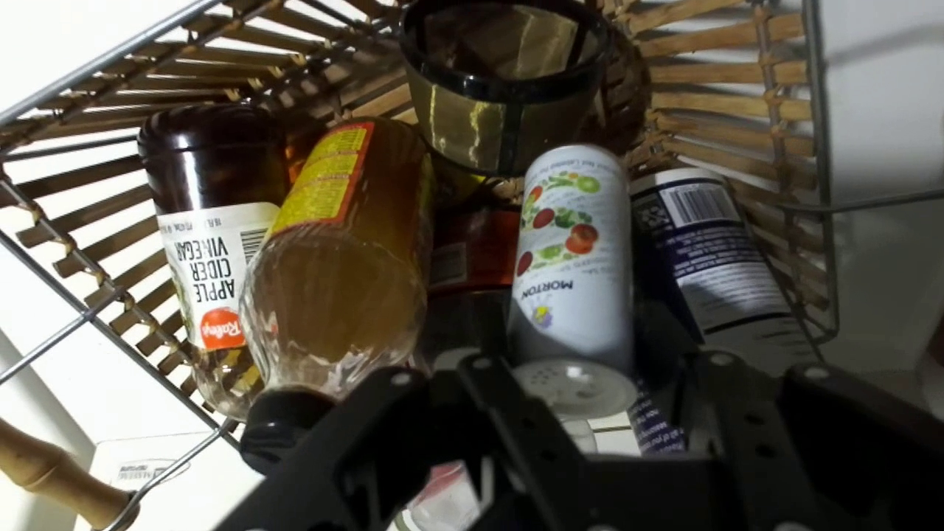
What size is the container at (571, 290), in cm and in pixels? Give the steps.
Actual size ≈ 9.6 cm
Edge pixels: (565, 146), (573, 417)
Size in pixels = √((573 − 565)² + (417 − 146)²) = 271 px
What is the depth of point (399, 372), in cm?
11.9
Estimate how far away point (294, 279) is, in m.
0.190
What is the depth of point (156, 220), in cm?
27.9
